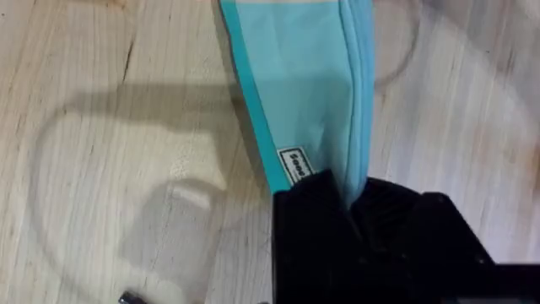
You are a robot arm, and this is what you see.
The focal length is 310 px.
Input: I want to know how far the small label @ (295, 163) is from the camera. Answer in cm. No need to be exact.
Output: 19 centimeters from the camera.
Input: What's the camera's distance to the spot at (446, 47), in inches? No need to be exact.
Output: Depth: 11 inches.
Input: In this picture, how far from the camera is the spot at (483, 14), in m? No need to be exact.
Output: Roughly 0.29 meters.
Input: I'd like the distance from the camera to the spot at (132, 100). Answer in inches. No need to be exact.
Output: Its depth is about 9 inches.
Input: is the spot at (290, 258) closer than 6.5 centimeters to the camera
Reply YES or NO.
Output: NO.
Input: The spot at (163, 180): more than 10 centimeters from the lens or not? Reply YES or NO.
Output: YES.
